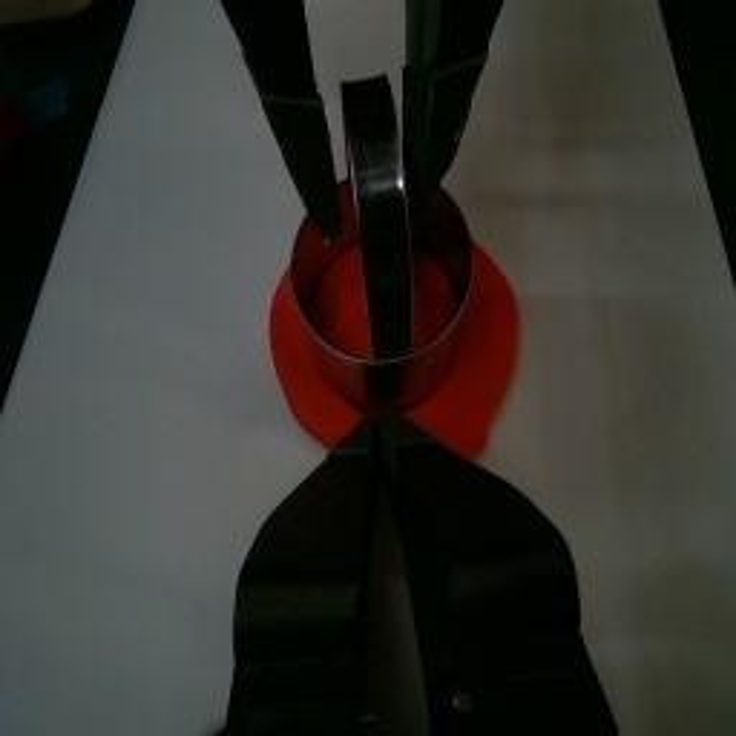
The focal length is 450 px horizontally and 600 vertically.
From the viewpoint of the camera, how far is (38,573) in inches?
5.69

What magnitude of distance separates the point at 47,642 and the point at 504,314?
6.48 inches

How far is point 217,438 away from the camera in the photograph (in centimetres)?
15.3

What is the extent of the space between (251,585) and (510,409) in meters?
0.10

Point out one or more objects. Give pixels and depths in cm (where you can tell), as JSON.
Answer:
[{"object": "flat red dough", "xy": [478, 366], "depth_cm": 14.4}, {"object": "round metal cutter", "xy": [375, 291]}, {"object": "white cutting board", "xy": [173, 349], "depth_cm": 16.5}]

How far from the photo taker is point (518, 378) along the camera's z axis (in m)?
0.15

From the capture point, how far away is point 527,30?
0.20 m

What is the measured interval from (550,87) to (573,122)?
0.054 ft

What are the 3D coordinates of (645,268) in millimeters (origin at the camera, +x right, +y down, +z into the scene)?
(100, -27, 160)

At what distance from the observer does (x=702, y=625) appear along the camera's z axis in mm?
125

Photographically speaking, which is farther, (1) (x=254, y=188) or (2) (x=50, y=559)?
(1) (x=254, y=188)

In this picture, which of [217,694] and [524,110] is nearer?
[217,694]

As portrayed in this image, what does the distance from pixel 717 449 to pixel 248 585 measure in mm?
145

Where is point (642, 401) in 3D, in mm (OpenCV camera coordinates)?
(90, 8, 145)

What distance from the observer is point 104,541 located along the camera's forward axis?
0.15 m

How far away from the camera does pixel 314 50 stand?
0.679ft

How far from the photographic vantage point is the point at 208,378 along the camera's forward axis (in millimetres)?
161

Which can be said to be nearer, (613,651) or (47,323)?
(613,651)
